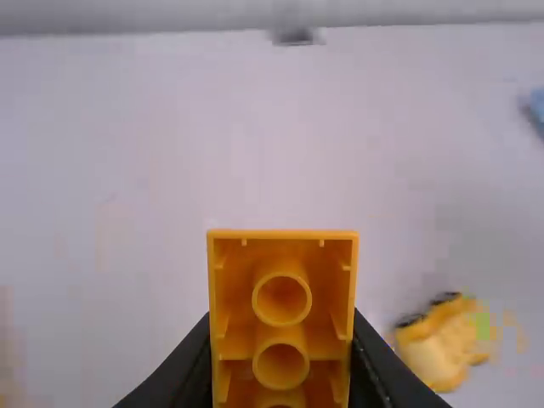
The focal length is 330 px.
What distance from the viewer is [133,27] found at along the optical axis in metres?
0.371

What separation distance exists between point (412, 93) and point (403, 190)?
0.554 ft

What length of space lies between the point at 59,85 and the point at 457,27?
621 mm

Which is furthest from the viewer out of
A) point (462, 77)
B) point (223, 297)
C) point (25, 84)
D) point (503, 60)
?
point (503, 60)

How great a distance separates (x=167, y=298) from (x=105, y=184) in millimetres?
113

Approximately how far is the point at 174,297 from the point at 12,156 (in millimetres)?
177

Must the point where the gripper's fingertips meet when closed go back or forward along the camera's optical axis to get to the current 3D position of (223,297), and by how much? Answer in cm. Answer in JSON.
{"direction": "back", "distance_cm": 1.8}

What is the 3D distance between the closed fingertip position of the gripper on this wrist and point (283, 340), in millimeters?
25

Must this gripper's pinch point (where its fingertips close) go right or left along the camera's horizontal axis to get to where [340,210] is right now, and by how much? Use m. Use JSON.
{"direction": "right", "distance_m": 0.063}

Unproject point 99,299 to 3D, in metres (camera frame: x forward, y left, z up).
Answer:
(0.246, 0.135, -0.069)

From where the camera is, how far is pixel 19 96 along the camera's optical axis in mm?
293

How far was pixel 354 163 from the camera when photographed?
0.376 metres

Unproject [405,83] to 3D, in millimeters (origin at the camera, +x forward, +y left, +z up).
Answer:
(465, -177, 174)

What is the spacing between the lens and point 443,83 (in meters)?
0.493

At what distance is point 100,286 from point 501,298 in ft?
1.297

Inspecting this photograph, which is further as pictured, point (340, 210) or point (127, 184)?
point (340, 210)

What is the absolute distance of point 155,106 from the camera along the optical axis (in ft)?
1.083

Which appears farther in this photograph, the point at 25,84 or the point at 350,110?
the point at 350,110

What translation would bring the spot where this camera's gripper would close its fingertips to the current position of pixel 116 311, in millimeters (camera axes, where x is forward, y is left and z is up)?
(152, 122, -44)

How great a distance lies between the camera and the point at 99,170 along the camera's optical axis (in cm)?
28.7

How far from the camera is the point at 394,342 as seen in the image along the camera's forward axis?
298 mm

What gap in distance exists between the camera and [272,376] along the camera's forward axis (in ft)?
0.238

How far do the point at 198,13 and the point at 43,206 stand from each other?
277mm

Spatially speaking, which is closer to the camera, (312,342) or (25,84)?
(312,342)

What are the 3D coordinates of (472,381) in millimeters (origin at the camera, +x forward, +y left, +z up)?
(308, -181, -163)

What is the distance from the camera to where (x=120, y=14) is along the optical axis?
0.352m

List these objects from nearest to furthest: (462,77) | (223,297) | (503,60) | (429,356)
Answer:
(223,297) < (429,356) < (462,77) < (503,60)
